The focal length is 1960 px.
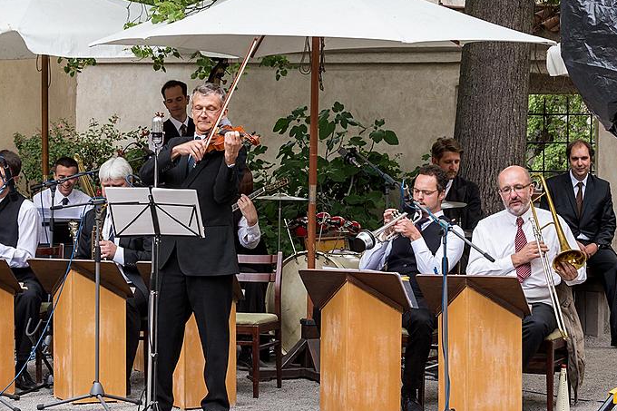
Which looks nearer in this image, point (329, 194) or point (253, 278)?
point (253, 278)

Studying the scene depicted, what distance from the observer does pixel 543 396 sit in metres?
12.4

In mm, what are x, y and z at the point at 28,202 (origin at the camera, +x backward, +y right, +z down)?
(-12824, -1832, -18)

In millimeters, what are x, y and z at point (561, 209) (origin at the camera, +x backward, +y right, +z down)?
(-16238, 2087, 30)

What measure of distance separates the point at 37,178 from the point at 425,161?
400 cm

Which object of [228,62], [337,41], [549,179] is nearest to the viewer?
[337,41]

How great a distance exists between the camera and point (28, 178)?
2027cm

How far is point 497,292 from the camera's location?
10550mm

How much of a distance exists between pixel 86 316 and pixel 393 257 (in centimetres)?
191

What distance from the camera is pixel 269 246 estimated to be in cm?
1614

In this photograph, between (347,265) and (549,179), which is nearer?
(347,265)

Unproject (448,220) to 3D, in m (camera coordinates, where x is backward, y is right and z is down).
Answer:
(-12.04, 0.86, 0.09)

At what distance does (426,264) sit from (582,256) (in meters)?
0.96

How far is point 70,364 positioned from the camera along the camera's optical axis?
11.8m

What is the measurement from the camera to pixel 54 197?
15.5 m

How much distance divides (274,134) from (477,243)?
29.7 ft

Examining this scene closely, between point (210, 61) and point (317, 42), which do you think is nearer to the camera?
point (317, 42)

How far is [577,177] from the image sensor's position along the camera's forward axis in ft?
53.5

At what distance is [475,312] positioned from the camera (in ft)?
34.7

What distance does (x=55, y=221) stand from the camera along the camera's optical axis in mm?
15209

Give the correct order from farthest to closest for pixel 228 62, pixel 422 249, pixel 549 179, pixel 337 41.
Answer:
pixel 228 62, pixel 549 179, pixel 337 41, pixel 422 249

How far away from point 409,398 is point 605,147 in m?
9.56

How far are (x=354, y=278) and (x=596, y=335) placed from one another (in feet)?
21.3
